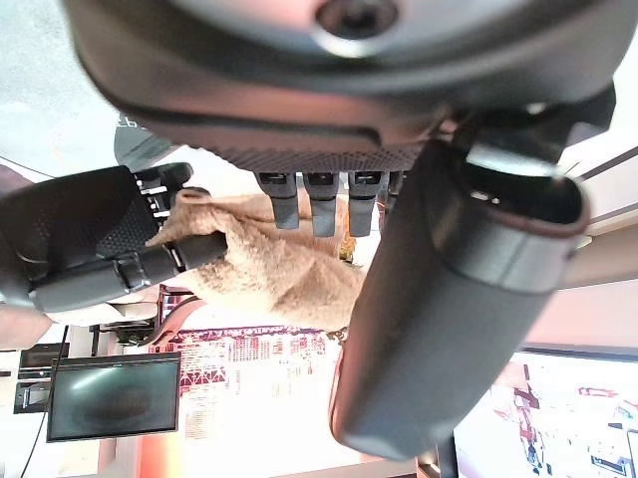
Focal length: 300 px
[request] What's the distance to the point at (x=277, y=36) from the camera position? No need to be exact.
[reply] Approximately 5 centimetres.
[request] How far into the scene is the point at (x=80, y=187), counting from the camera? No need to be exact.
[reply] The camera is 22 centimetres from the point at (x=80, y=187).
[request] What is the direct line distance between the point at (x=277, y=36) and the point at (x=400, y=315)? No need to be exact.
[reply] It comes to 5 centimetres.
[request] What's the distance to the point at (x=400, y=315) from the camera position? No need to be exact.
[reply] The camera is 6 centimetres from the point at (x=400, y=315).
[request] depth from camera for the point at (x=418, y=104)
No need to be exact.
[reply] Maybe 5 centimetres.
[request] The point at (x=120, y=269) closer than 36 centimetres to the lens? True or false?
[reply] True
